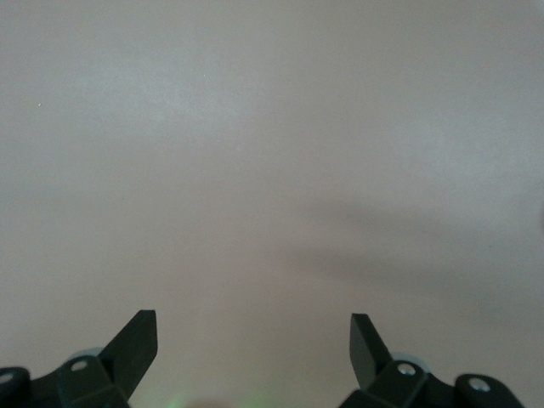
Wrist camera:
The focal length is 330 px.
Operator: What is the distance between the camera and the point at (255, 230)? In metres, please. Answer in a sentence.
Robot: The point at (255, 230) has a depth from the camera of 0.595 metres.
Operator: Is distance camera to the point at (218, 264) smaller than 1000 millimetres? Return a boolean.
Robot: True
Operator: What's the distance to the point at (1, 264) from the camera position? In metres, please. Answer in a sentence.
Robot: In camera coordinates, the point at (1, 264) has a depth of 0.604 metres.
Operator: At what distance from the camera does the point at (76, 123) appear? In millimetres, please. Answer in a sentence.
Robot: The point at (76, 123) lies at roughly 562 millimetres from the camera.
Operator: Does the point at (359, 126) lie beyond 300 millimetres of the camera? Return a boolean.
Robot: True
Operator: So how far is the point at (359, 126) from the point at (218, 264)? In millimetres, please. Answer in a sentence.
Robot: The distance separating the point at (359, 126) and the point at (218, 264) is roughly 353 millimetres.
